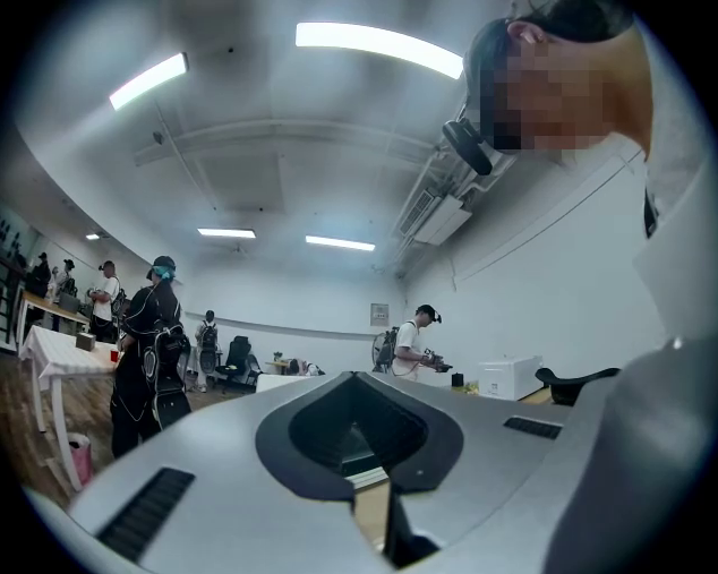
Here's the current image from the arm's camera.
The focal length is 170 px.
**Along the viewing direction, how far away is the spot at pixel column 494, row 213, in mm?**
1896 mm.

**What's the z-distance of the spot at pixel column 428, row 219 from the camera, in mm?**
It's about 2321 mm away.

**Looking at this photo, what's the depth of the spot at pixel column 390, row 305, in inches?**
About 175.3 in.

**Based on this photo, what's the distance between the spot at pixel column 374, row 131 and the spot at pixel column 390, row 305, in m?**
It comes to 3.736 m.

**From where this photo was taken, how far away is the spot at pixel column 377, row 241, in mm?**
I'd say 3792 mm.

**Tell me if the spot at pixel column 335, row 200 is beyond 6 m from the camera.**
no

